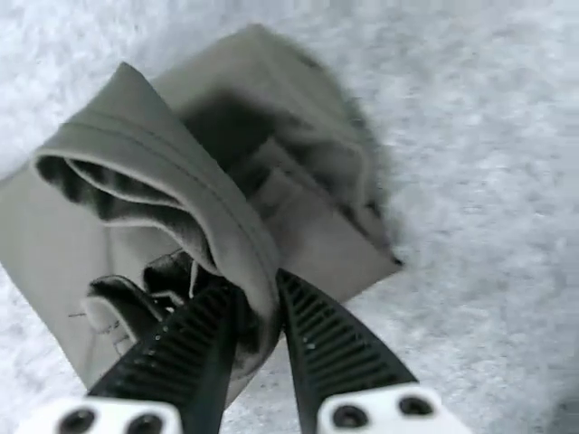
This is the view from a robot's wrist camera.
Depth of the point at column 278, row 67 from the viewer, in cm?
18 cm.
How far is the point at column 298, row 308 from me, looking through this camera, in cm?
11 cm.
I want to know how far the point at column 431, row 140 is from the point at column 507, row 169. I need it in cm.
4 cm.
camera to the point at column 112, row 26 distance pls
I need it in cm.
20 cm.
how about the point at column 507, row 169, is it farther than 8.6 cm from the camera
Yes.
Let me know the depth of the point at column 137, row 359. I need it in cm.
9 cm.
